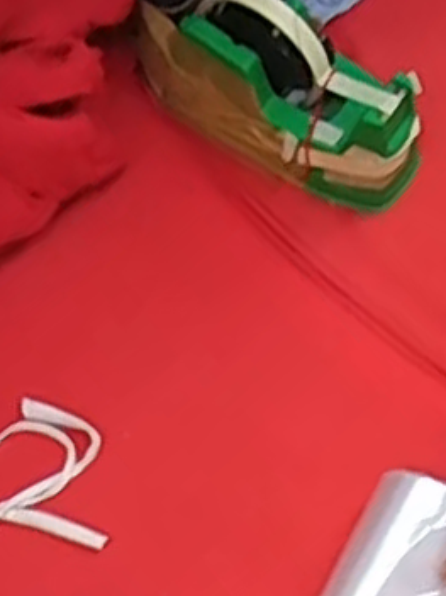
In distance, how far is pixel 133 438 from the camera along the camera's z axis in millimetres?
591

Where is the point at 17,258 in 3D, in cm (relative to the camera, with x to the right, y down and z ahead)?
(-11.9, -2.1, 63.7)

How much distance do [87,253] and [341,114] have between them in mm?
170

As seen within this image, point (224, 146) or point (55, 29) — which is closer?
point (55, 29)

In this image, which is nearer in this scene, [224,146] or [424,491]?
[424,491]

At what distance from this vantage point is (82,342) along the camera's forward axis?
24.27 inches

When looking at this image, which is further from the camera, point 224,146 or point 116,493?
point 224,146

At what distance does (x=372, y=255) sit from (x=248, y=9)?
0.15 m

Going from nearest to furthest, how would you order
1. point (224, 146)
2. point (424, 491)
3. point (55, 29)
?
1. point (424, 491)
2. point (55, 29)
3. point (224, 146)

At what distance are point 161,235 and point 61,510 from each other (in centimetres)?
17.8

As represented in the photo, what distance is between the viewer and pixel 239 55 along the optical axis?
61.1 cm

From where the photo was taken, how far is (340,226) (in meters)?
0.65

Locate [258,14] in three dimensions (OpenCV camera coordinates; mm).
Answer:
(20, -152, 593)

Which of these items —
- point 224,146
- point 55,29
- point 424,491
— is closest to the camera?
point 424,491

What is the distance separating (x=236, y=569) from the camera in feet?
1.80

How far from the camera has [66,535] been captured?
56.5 cm

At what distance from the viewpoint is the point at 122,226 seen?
25.54 inches

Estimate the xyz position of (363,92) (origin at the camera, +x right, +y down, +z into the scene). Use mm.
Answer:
(79, -114, 601)

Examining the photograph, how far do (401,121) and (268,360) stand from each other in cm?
15.4

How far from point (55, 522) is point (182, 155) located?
0.24 m

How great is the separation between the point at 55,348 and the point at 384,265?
0.20m

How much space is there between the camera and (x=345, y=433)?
585mm

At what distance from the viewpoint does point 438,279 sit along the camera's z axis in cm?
62.2
